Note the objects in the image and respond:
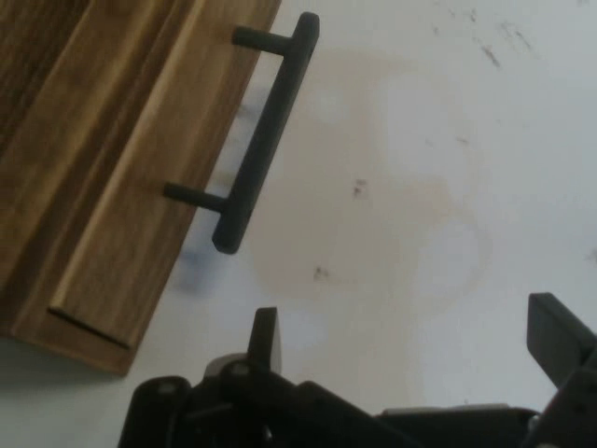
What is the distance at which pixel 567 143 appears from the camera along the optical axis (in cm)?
44.4

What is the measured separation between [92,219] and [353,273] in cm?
19.5

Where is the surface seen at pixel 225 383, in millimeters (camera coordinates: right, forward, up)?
(-16, 122, -34)

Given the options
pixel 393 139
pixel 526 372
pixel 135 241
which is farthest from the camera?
pixel 393 139

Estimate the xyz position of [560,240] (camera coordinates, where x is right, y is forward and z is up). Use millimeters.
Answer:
(190, 415, -12)

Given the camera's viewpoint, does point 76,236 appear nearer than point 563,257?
Yes

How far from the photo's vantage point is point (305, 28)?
0.39 m

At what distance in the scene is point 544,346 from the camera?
16.3 cm

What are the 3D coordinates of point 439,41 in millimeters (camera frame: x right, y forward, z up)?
(120, 483, 155)

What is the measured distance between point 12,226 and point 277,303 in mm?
188

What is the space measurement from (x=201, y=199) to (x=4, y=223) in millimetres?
114

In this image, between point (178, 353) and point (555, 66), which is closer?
point (178, 353)

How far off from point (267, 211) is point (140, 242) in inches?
4.50

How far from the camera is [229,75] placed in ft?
1.34

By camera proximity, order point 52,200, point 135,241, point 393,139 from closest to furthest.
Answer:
point 52,200
point 135,241
point 393,139

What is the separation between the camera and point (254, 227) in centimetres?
42.4

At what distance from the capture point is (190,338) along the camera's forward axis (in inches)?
15.50

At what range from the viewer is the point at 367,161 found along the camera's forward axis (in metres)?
0.44

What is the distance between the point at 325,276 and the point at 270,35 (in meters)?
0.17

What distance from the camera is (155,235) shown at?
36.2cm

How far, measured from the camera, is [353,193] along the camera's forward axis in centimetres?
43.3

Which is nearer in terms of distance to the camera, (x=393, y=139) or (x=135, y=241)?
(x=135, y=241)

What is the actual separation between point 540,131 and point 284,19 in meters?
0.23
